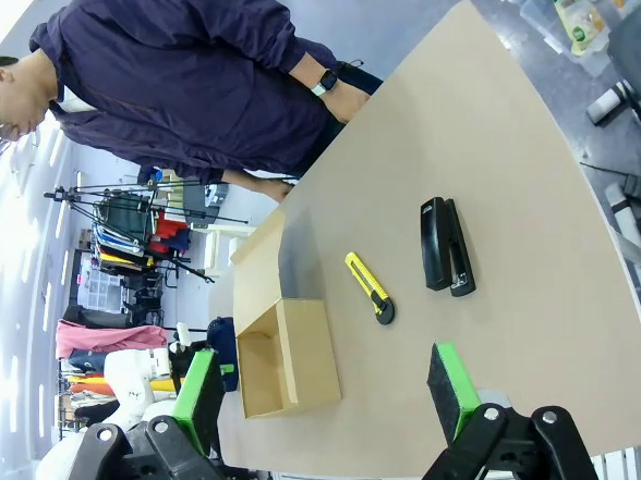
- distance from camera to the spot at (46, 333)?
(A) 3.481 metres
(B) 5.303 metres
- B
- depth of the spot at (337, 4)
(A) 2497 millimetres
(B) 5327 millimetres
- A
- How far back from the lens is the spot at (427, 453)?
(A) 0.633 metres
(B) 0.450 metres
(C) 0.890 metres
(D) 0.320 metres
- B
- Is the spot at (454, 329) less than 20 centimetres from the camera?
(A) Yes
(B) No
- B
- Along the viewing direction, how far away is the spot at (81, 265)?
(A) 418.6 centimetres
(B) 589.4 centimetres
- B
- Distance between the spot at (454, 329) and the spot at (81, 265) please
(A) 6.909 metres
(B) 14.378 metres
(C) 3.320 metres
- A
